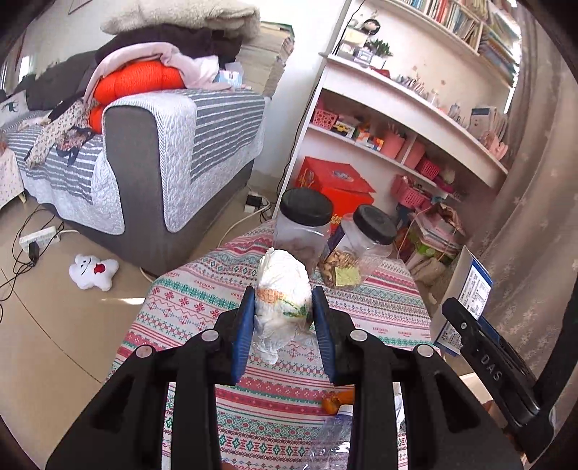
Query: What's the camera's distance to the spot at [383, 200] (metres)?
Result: Around 1.24 metres.
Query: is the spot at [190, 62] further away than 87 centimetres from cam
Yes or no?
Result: No.
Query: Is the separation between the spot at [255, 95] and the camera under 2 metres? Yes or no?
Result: Yes.
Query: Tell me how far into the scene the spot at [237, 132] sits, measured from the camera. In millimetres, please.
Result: Around 644 millimetres.
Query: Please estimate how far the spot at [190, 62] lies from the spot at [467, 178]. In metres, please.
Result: Around 1.36 metres.
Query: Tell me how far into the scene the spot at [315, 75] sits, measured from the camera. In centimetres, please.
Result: Around 86 centimetres.
